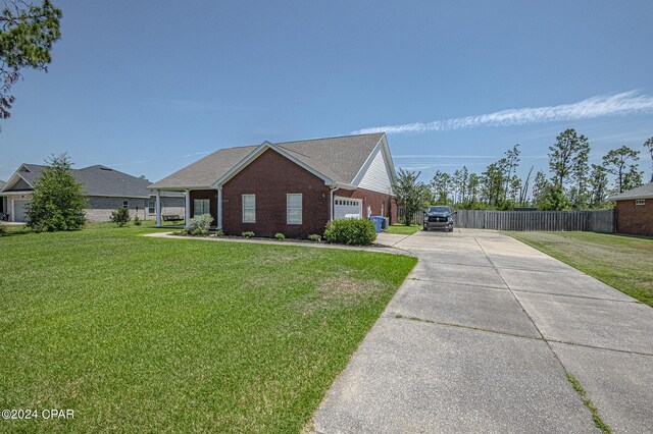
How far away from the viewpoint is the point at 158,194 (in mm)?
20906

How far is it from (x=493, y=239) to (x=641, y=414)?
14.7 meters

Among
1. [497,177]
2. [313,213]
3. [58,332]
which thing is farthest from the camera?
[497,177]

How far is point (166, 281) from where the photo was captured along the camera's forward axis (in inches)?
258

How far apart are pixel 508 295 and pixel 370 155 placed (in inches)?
582

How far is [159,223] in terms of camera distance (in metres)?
21.9

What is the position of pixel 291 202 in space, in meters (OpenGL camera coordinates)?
(-1.82, 0.76, -15.03)

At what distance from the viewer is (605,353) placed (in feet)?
12.0

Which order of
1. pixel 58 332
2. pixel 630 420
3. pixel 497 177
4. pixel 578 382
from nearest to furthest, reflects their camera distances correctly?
pixel 630 420, pixel 578 382, pixel 58 332, pixel 497 177

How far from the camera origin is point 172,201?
32.4 metres

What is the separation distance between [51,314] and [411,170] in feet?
78.2

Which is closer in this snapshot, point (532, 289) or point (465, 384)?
point (465, 384)

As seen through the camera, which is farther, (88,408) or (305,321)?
(305,321)

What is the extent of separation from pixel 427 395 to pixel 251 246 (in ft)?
33.1

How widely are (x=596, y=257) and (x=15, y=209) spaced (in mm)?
44078

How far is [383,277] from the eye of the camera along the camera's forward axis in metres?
7.18

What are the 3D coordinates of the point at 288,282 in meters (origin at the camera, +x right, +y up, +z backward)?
(-0.86, -1.48, -6.55)

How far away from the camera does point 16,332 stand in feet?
13.1

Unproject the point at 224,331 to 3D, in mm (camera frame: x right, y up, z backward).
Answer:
(-1406, -1590, -4031)

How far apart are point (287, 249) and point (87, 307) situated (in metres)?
6.92

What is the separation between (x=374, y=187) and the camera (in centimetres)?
2106

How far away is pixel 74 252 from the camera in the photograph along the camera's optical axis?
10.1m

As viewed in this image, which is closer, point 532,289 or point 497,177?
point 532,289
